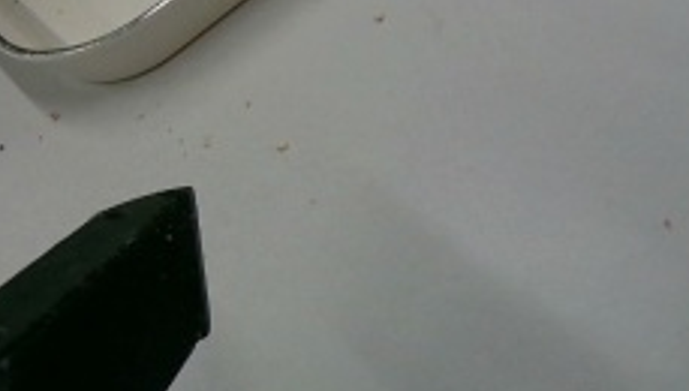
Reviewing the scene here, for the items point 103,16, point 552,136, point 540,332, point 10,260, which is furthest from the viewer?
point 103,16

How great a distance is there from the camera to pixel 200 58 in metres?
0.184

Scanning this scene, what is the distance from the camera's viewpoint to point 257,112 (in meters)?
0.166

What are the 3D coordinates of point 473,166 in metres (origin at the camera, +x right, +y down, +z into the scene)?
(0.028, -0.006, 0.138)

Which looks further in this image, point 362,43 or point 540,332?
point 362,43

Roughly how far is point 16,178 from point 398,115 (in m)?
0.098

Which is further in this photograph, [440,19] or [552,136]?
[440,19]

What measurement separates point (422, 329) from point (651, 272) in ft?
0.143

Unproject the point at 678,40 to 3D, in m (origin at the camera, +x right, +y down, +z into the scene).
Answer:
(0.076, -0.036, 0.138)

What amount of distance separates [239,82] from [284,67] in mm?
12

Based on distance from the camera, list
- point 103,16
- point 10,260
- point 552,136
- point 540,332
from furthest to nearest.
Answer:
1. point 103,16
2. point 10,260
3. point 552,136
4. point 540,332

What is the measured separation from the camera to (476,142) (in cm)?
14.1

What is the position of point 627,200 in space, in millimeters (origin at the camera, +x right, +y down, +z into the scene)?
(56, 1, 123)

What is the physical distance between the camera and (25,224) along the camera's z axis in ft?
0.555

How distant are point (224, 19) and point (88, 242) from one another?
0.122 m

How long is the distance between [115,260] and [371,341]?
2.36 inches

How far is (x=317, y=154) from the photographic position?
0.502ft

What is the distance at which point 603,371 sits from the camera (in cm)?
10.8

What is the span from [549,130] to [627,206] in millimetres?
25

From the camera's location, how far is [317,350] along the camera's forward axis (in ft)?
0.419

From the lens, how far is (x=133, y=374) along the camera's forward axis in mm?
80

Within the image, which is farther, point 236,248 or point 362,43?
point 362,43

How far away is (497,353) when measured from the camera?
0.116 meters
